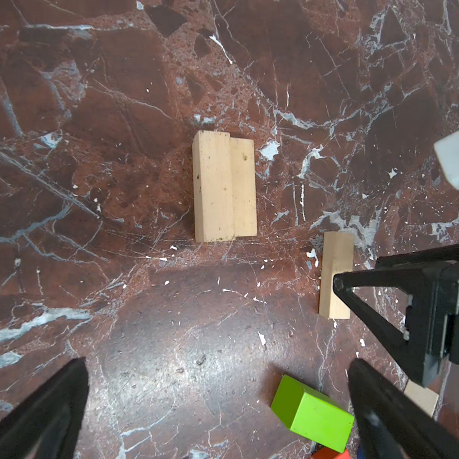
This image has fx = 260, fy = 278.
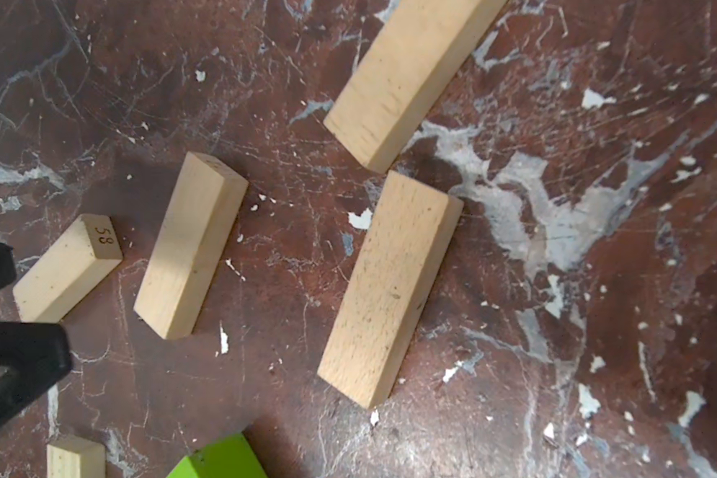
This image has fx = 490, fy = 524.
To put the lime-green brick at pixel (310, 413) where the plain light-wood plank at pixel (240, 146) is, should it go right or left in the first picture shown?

left

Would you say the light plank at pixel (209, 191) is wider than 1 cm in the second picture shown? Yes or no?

Yes

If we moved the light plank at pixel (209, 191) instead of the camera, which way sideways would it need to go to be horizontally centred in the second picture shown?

right

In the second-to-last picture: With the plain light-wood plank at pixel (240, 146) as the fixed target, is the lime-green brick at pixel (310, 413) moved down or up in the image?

up

